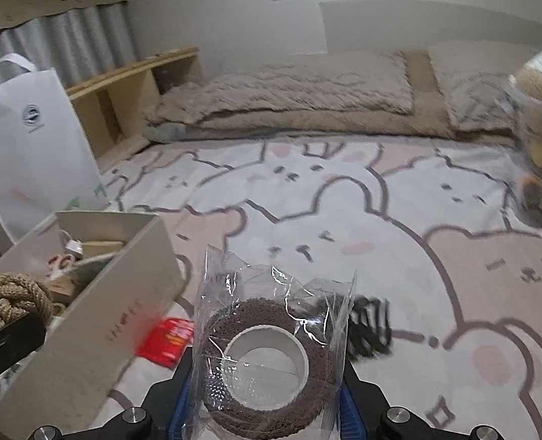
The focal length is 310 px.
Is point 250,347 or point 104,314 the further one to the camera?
point 104,314

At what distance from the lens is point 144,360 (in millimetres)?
313

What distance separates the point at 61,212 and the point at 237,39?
107.4 centimetres

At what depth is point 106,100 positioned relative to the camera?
1.112 m

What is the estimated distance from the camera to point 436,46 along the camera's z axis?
2.754 feet

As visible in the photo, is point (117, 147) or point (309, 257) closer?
point (309, 257)

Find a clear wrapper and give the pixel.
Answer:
(268, 368)

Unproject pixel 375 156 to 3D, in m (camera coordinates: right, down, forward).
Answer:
(0.220, -0.142, 0.637)

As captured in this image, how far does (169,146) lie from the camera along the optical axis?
967mm

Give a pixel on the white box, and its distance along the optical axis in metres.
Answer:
(111, 313), 0.287 metres

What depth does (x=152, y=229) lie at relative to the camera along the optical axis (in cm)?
35.2

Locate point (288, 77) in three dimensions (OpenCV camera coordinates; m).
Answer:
(0.054, -0.436, 0.877)

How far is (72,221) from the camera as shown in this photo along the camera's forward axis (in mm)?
448

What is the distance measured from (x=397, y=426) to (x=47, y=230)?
564 millimetres

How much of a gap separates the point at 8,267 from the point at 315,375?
0.509 meters

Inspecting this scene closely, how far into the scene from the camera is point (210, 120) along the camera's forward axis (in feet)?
2.991

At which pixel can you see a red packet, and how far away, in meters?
(167, 338), 0.328 meters

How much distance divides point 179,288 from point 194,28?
4.159ft

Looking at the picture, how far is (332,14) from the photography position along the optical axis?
100.0cm

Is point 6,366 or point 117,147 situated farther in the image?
point 117,147
